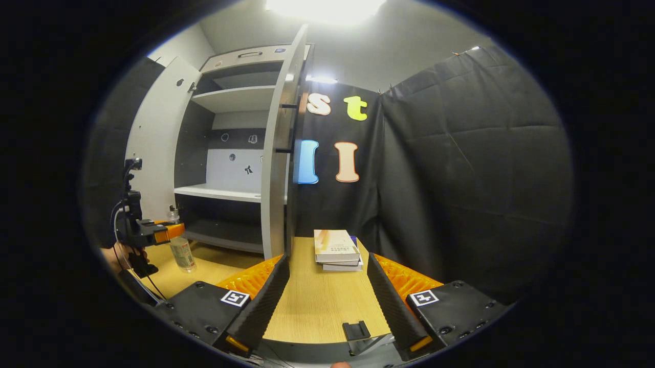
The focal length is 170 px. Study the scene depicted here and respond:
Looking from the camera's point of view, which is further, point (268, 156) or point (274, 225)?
point (274, 225)

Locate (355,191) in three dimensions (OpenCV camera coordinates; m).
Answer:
(0.194, 0.030, 1.133)

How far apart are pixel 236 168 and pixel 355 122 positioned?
918 mm

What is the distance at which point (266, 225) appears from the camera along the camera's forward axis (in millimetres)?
270

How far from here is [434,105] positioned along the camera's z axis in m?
0.666

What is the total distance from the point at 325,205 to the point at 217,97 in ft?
3.092

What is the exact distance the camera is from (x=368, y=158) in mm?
1174

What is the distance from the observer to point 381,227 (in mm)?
1099

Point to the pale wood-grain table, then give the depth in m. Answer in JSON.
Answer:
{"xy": [317, 301], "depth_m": 0.425}

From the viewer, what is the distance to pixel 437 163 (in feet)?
2.293

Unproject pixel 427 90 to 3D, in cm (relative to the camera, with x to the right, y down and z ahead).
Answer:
(61.9, -69.1, 69.4)

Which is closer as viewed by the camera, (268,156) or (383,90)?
(268,156)

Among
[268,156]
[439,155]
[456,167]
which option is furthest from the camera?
[439,155]

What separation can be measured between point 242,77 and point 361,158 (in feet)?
3.189

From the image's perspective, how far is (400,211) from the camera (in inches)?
37.20

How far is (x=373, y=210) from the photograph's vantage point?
1.148 metres

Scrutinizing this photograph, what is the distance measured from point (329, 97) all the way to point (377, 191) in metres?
0.908

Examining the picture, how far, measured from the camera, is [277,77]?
578 mm
